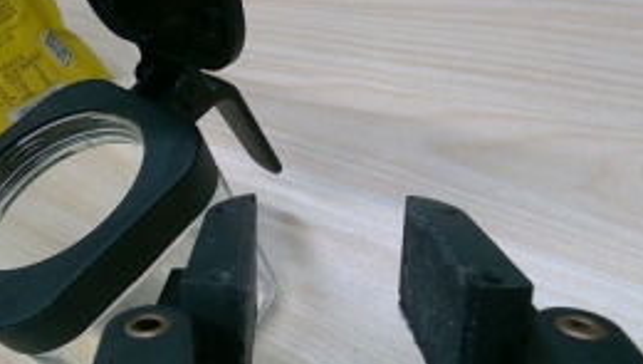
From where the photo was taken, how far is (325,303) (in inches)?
7.64

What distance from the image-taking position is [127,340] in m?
0.063

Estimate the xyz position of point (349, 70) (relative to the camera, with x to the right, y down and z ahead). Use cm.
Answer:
(1.4, -5.7, 27.9)

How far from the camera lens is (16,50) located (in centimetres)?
26.3

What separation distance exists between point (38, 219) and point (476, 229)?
0.235 metres

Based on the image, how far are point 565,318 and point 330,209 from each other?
153mm

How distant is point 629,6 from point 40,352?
0.283 metres

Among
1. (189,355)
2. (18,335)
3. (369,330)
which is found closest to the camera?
(189,355)

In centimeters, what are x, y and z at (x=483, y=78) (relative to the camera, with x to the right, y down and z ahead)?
(7.4, -4.7, 25.4)

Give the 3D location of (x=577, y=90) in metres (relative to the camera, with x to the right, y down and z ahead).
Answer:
(0.108, -0.038, 0.237)

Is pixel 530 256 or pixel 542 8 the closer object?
pixel 530 256

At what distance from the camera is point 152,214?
0.128 metres

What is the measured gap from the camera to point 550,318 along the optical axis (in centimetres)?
7.2

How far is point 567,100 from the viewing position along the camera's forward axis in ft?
0.768

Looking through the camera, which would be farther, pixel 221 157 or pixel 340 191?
pixel 221 157

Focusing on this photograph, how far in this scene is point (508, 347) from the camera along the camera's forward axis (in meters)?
0.076

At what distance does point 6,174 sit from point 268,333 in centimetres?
10.2

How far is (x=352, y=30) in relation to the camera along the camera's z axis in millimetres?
301

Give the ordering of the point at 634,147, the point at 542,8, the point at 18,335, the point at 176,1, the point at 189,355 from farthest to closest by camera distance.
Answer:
1. the point at 542,8
2. the point at 634,147
3. the point at 176,1
4. the point at 18,335
5. the point at 189,355

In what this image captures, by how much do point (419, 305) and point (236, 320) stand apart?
0.037 meters

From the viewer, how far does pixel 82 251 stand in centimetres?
12.3

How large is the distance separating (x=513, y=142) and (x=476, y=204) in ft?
0.115
